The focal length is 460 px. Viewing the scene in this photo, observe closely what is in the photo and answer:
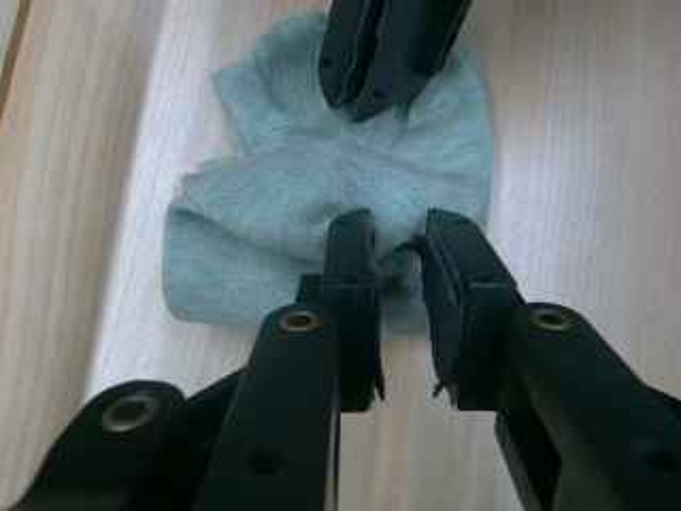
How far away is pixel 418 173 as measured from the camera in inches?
3.82

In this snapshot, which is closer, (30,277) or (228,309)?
(228,309)

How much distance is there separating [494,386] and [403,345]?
0.049 metres

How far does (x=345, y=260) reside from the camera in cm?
8.0

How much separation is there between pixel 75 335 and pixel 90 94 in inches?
2.91

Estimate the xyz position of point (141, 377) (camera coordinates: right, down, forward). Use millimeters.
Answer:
(-56, 35, 134)

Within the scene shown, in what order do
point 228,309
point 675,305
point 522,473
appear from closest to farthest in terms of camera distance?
point 522,473, point 228,309, point 675,305

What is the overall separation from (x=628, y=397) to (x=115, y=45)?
16.6 centimetres

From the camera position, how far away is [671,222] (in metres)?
0.134

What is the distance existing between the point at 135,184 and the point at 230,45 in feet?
0.173

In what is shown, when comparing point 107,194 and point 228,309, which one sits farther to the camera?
point 107,194

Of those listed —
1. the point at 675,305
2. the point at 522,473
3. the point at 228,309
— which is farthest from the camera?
the point at 675,305

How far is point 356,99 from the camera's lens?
117 millimetres

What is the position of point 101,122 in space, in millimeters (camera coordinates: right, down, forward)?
(-74, -41, 146)

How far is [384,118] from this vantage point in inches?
4.66

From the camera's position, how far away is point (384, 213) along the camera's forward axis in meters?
0.091

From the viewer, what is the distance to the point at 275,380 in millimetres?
63

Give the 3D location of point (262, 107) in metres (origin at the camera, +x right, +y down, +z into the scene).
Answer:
(-0.018, -0.036, 0.112)

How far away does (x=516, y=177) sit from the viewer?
0.138 m

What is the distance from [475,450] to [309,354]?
0.084 metres

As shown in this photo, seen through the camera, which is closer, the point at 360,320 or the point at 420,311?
the point at 360,320

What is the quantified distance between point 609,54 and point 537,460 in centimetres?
13.4

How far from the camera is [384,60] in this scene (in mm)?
97
